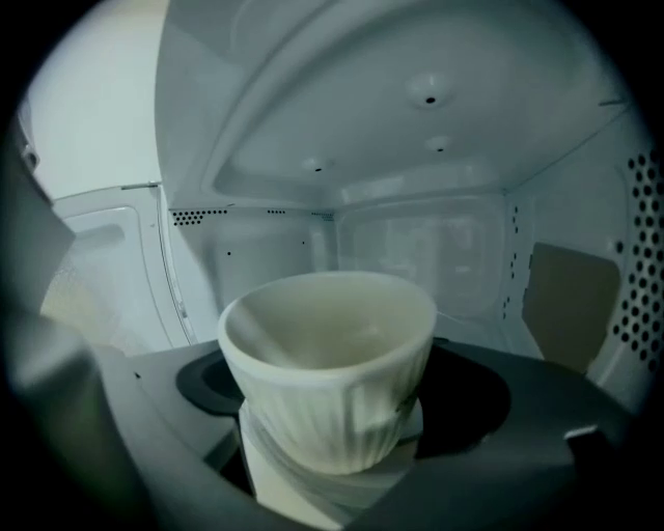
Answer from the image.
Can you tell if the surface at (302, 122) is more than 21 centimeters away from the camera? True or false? False
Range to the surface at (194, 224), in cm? 12.8
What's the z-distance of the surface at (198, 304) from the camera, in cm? 13.4
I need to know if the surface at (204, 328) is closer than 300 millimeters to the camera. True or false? True
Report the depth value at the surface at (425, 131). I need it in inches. 4.0
